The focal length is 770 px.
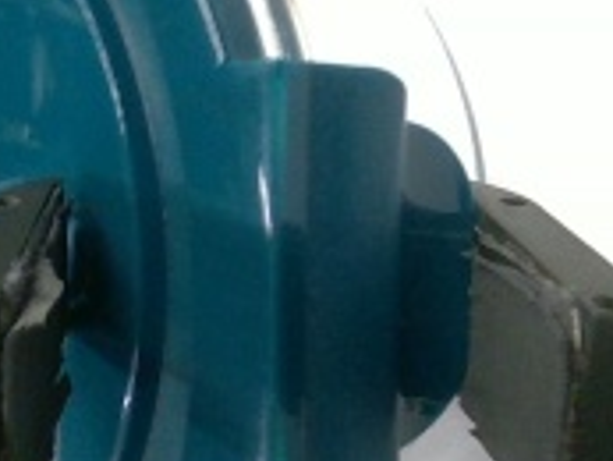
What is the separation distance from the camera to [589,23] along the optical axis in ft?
0.527

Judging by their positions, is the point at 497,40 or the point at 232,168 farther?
the point at 497,40

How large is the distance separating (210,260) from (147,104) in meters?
0.019

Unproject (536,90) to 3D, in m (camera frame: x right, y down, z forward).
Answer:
(0.046, -0.029, 0.165)

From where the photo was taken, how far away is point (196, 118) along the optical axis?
0.074 m

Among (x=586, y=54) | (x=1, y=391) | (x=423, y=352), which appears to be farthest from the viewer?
(x=586, y=54)

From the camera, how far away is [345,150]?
2.81 inches

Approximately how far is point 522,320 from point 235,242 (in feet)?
0.096

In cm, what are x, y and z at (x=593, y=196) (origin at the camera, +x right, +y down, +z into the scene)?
(5.2, -0.6, 15.2)

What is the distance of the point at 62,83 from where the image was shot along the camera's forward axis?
0.094m

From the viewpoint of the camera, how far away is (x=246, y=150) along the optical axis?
0.069 metres

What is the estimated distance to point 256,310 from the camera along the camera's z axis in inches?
2.78

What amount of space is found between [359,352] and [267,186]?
19 millimetres

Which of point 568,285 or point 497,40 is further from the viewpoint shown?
point 497,40

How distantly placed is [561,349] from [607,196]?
8.5 cm

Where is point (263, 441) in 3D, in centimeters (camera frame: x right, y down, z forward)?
(-0.4, 1.9, 7.2)

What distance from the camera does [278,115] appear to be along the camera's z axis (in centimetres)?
6.7

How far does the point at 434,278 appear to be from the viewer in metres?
0.087

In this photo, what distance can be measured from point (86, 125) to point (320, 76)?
0.034 meters

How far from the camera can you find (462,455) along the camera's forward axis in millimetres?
155

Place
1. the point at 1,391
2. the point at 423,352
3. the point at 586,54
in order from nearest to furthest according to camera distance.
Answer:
1. the point at 1,391
2. the point at 423,352
3. the point at 586,54

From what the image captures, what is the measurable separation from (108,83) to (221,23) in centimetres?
1.8
